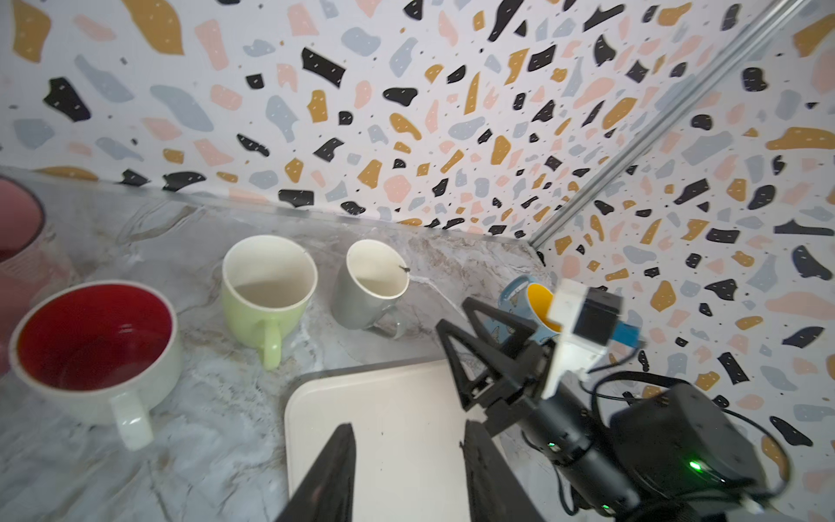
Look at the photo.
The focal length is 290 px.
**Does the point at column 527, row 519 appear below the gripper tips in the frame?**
Yes.

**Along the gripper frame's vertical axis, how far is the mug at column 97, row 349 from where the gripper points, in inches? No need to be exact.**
The gripper should go 3 in down.

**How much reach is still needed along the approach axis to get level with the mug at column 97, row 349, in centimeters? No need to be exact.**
14 cm more.

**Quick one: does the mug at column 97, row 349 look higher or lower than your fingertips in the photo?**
The mug at column 97, row 349 is higher in the photo.

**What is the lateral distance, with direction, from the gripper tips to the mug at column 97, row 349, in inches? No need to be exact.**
I'd say 11 in left.

